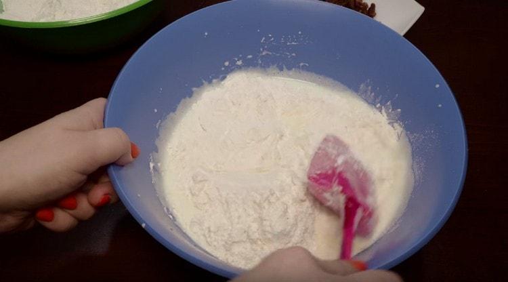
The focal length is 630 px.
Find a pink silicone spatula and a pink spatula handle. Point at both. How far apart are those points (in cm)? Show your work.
Pink silicone spatula: pixel (342, 189), depth ≈ 54.0 cm
Pink spatula handle: pixel (349, 227), depth ≈ 52.3 cm
Gap across the image ≈ 3.1 cm
Depth gap = 54.0 - 52.3 = 1.7 cm
Distance = sqrt(gap across the image^2 + depth gap^2) = sqrt(3.1^2 + 1.7^2) = 3.5 cm
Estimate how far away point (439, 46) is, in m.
0.69
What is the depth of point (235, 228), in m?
0.52
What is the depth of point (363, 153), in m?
0.59
